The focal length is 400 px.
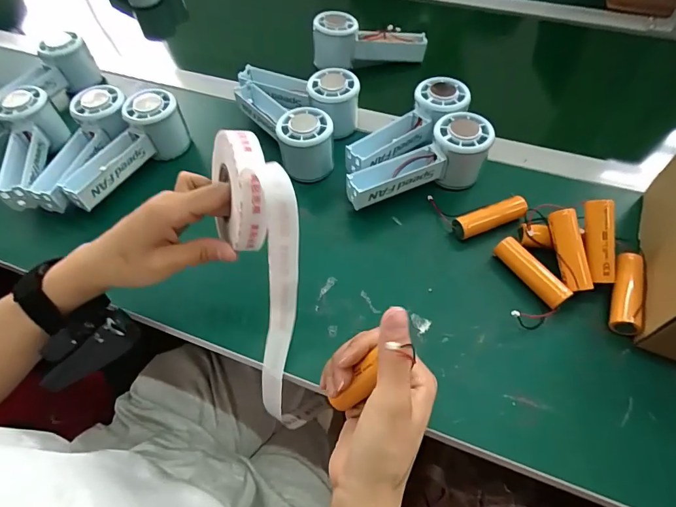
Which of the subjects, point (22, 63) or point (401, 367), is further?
point (22, 63)

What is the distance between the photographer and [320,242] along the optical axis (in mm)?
398

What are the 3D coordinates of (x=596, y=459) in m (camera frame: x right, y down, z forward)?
(0.183, 0.146, 0.283)

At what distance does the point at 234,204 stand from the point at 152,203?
0.06 meters

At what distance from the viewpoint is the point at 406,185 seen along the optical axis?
0.40 metres

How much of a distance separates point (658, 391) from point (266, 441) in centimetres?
40.6

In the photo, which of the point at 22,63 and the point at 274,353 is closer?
the point at 274,353

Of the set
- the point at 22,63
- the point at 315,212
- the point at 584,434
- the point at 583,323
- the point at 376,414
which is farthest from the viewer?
the point at 22,63

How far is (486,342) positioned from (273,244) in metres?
0.20

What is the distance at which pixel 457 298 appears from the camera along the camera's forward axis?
35.8cm

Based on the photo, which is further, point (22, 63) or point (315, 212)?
point (22, 63)

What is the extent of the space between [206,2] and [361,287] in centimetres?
78.8

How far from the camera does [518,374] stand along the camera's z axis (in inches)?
12.53

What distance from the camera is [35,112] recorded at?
1.460 feet

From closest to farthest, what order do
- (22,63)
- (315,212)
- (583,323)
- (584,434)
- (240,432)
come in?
1. (584,434)
2. (583,323)
3. (315,212)
4. (240,432)
5. (22,63)

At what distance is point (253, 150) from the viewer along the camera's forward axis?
26.6 cm

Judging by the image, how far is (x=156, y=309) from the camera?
1.192ft

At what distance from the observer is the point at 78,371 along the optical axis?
0.30 meters

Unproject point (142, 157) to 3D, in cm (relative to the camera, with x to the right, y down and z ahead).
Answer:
(-21.5, -10.6, 44.0)

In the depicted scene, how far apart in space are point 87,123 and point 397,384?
427mm

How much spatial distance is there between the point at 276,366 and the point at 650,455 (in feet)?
0.92

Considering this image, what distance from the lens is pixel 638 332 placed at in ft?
1.03

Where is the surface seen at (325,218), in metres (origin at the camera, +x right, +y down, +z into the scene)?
(-0.013, -0.036, 0.413)
